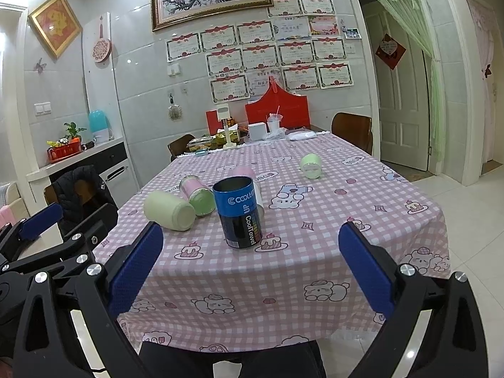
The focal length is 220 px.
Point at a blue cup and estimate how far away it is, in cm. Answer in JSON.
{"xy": [234, 194], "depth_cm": 31.8}
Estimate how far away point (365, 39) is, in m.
1.425
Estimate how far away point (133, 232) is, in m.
0.450
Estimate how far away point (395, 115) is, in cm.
212.1
